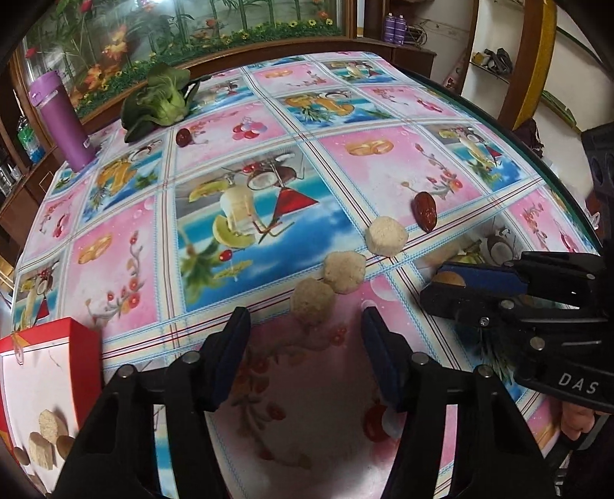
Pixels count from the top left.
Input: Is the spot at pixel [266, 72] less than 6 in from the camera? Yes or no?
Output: No
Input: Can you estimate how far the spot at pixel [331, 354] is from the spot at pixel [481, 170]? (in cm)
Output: Roughly 25.1 cm
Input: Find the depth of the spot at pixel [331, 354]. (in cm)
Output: Roughly 11.5 cm
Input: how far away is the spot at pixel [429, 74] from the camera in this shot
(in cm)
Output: Roughly 109.5 cm
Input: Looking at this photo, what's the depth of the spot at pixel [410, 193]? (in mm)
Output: Roughly 177 mm
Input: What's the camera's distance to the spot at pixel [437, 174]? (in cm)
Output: Roughly 19.1 cm
